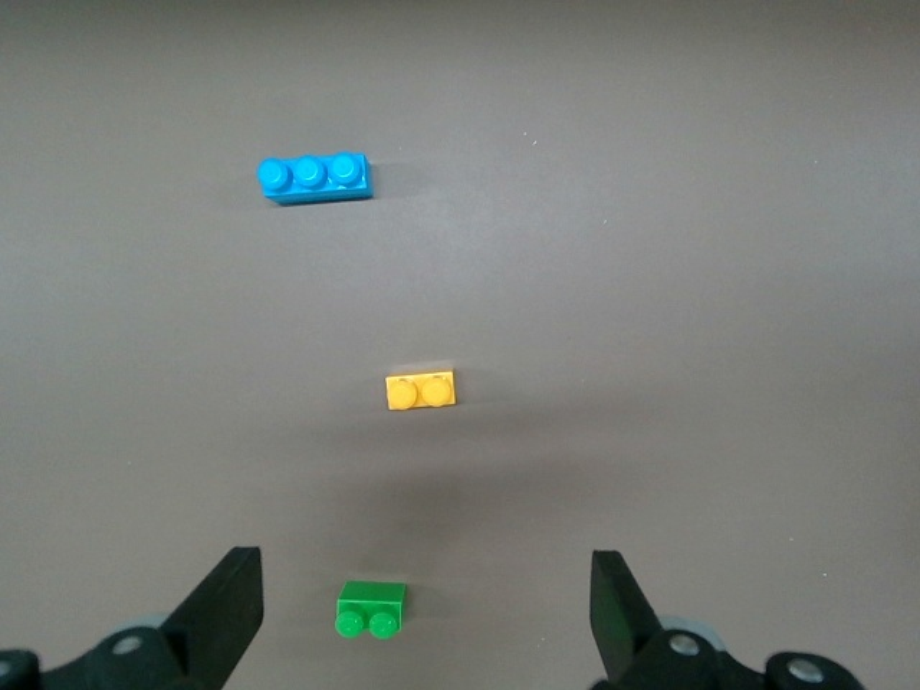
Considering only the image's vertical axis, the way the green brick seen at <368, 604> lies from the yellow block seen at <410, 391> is down.
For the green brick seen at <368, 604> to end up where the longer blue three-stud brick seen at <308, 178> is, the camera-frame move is 1.8 in to the left, 15.6 in up and 1.9 in back.
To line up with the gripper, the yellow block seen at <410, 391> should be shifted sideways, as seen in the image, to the right.
